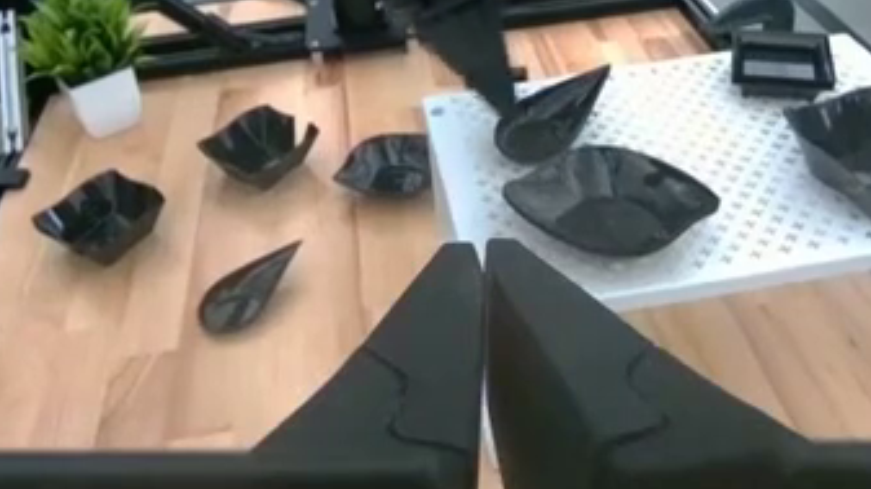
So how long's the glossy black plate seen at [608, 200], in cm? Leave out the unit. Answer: 9.3
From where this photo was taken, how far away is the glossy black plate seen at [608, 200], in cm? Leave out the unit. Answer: 44.4
